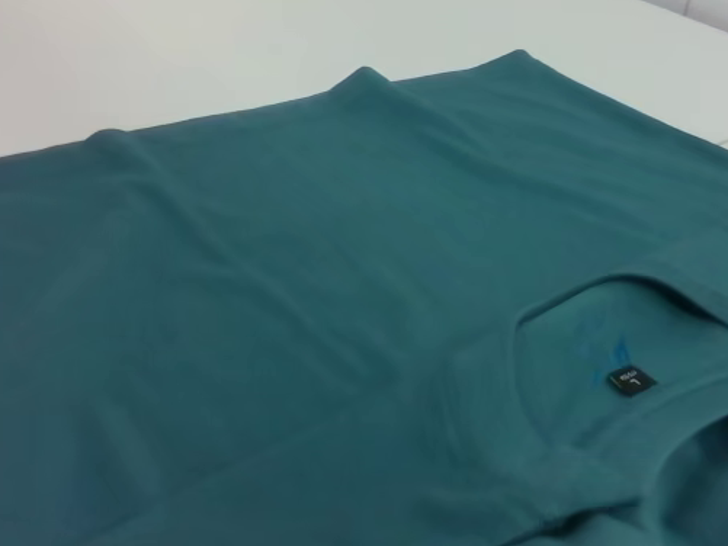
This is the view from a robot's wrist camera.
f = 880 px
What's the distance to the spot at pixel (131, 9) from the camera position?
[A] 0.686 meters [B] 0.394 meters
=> A
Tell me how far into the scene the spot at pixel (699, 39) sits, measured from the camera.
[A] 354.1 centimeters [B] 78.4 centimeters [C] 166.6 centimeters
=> B
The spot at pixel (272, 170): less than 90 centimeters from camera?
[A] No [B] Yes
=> B
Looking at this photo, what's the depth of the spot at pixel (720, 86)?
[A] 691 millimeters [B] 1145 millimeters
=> A
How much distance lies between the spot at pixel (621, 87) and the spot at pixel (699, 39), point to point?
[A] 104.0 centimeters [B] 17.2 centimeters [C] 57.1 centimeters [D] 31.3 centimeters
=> B
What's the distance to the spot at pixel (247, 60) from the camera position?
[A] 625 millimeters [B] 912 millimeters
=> A
